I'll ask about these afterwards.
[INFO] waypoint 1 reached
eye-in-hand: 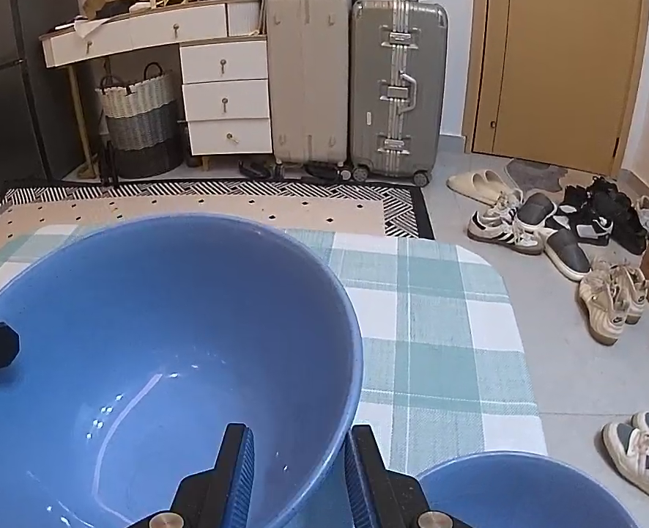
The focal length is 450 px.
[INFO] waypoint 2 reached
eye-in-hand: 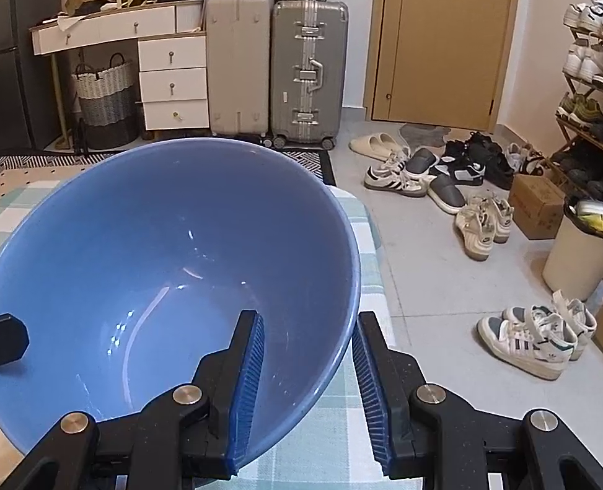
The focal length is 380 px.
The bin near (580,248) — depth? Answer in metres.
1.07m

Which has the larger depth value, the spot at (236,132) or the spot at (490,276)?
the spot at (236,132)

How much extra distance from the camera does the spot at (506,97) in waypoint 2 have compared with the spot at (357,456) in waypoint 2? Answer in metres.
2.09m

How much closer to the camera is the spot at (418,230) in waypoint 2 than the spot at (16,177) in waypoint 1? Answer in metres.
0.51m

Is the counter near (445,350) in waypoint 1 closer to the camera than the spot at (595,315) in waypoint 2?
yes

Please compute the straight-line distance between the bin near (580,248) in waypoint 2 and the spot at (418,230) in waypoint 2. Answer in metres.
0.67m

